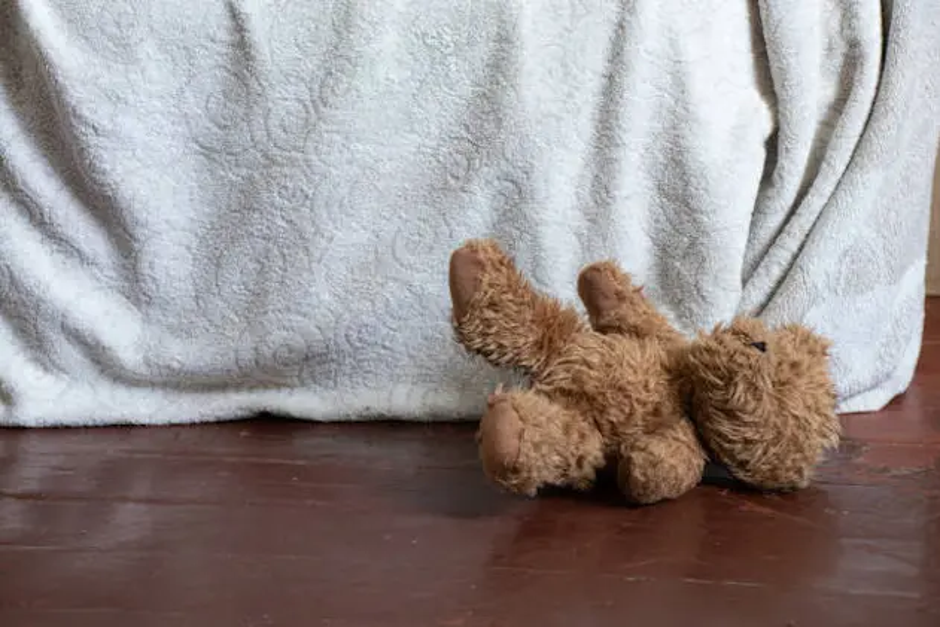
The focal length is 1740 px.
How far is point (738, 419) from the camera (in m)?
1.166
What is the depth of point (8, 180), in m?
1.369
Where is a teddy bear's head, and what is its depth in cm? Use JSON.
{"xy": [763, 401], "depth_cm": 115.4}
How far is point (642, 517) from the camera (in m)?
1.169
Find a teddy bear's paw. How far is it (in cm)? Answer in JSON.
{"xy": [620, 304], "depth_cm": 124.5}
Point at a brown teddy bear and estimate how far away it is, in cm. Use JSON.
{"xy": [635, 386], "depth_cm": 119.4}
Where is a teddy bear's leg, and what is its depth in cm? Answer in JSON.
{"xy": [505, 310], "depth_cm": 121.0}
